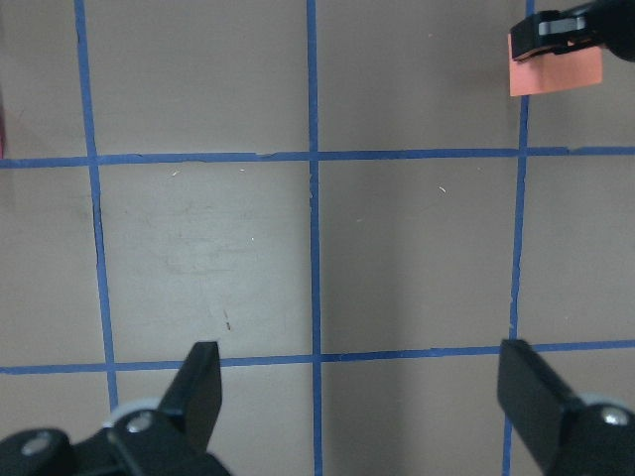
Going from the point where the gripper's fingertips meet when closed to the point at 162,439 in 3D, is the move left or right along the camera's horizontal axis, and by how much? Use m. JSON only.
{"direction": "left", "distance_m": 0.044}

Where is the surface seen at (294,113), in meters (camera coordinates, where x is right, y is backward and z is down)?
(-0.034, -0.508, -0.135)

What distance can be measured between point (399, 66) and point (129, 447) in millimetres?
489

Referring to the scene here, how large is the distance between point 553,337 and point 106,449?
0.581m

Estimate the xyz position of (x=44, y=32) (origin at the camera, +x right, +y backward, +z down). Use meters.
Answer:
(-0.291, -0.478, -0.212)

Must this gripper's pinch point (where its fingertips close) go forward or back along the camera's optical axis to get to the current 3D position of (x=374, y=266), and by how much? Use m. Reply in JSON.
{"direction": "forward", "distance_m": 0.381}

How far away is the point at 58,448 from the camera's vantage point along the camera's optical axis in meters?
0.092

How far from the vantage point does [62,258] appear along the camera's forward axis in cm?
51.5

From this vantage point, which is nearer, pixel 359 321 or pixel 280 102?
pixel 280 102

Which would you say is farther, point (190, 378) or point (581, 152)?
point (581, 152)

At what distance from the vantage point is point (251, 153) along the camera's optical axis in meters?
0.511

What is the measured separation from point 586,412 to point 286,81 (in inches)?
18.13

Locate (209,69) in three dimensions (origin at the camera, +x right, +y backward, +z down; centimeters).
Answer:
(-12.3, -49.5, -17.8)

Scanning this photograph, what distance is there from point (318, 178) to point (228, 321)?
19.6 centimetres

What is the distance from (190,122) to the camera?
502mm

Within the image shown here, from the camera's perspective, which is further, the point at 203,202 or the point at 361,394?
the point at 361,394

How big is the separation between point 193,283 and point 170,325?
0.058 meters

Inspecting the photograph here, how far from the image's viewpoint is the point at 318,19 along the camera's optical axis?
0.494m

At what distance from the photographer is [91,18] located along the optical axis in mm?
479

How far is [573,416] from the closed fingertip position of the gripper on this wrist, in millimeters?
70

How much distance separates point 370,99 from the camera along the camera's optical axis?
51.0 centimetres

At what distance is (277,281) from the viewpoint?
1.758 feet

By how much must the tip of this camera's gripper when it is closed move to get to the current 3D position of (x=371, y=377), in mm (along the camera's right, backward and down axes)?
(44, -402, 132)

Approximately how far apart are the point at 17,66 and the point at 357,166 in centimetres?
37.3

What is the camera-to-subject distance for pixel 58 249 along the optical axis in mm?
513

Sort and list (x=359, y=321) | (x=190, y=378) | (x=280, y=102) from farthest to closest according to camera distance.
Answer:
1. (x=359, y=321)
2. (x=280, y=102)
3. (x=190, y=378)

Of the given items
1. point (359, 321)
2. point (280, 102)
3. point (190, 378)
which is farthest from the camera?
point (359, 321)
